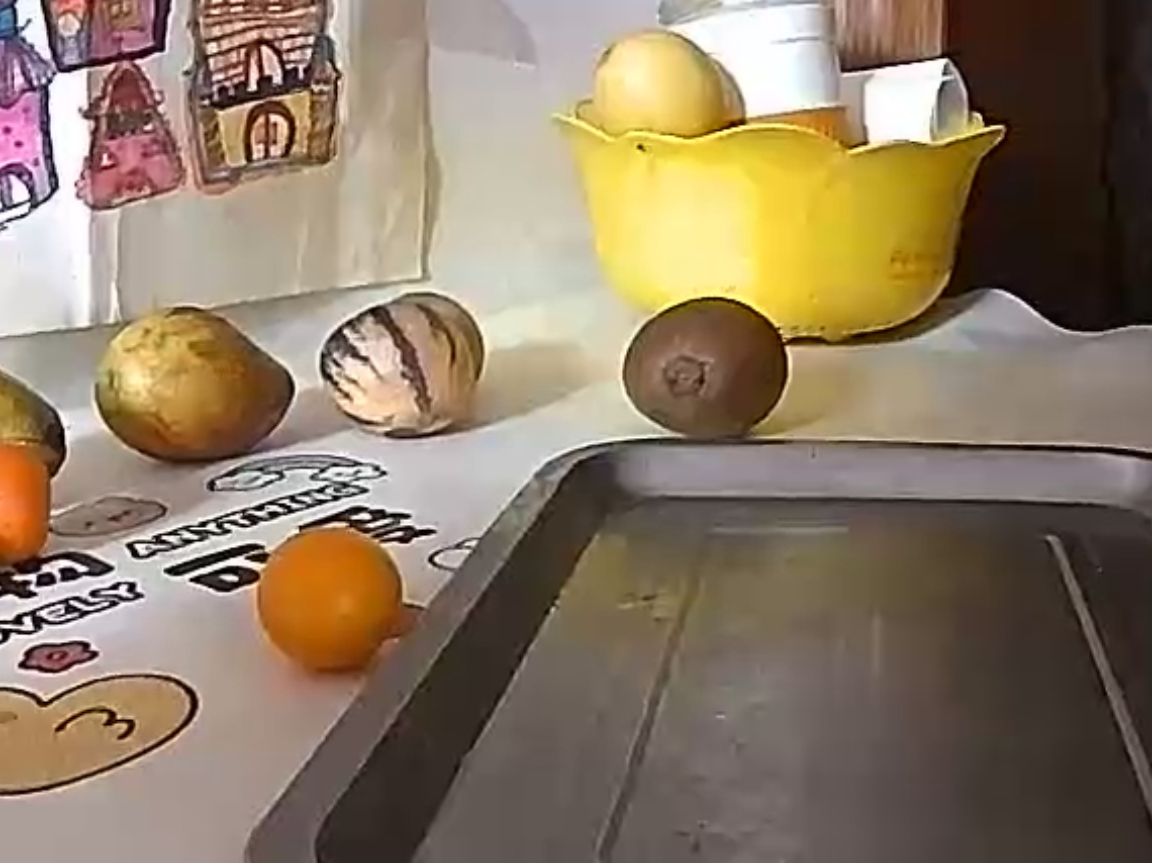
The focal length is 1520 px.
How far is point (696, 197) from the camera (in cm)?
61.6
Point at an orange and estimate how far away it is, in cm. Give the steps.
Location: (330, 597)
Edges: (279, 649), (381, 548)
Apparent span = √((381 - 279)² + (649 - 548)²) = 144 px
Physical span ≈ 3.2 cm
Distance from the camera = focal length × physical span / apparent span = 1520 × 3.2 / 144 = 33.8 cm
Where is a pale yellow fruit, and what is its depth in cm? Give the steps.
Location: (655, 87)
Edges: (594, 79), (736, 88)
Apparent span = √((736 - 594)² + (88 - 79)²) = 142 px
Physical span ≈ 5.9 cm
Distance from the camera = focal length × physical span / apparent span = 1520 × 5.9 / 142 = 63.2 cm
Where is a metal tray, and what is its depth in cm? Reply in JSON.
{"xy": [791, 708], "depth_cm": 31.8}
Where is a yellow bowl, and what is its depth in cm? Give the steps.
Location: (835, 241)
Edges: (592, 223), (956, 232)
Apparent span = √((956 - 592)² + (232 - 223)²) = 364 px
Physical span ≈ 16.3 cm
Distance from the camera = focal length × physical span / apparent span = 1520 × 16.3 / 364 = 68.1 cm
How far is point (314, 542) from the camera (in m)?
0.341
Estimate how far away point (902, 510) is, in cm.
44.4
